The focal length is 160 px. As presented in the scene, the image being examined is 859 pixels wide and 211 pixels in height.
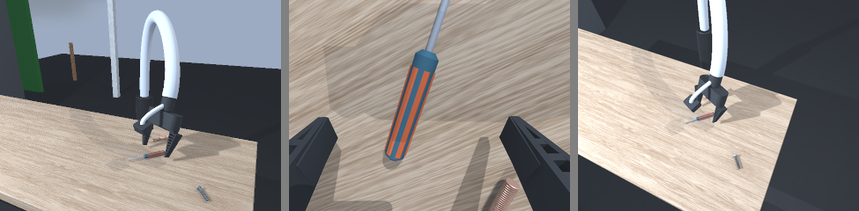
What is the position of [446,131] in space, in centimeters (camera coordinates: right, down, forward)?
(1.1, 1.8, 11.3)

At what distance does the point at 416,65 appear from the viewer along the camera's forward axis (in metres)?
0.086

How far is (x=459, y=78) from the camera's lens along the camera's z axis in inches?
4.02

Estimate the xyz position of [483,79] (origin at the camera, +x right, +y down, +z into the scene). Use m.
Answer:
(0.033, -0.016, 0.103)

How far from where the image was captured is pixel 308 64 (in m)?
0.095

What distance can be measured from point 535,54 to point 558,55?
0.043 feet

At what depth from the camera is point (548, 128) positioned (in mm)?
115

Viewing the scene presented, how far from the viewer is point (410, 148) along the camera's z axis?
0.116 metres

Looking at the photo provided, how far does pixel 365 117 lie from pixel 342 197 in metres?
0.075

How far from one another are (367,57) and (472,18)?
2.52 inches

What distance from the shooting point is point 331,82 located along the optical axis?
0.099 meters

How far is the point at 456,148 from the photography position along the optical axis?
0.384 feet

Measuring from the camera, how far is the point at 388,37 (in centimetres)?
9.3

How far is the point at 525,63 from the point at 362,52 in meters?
0.098

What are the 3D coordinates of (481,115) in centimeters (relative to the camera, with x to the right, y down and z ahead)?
(3.4, 0.7, 11.0)

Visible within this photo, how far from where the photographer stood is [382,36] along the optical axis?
9.3cm
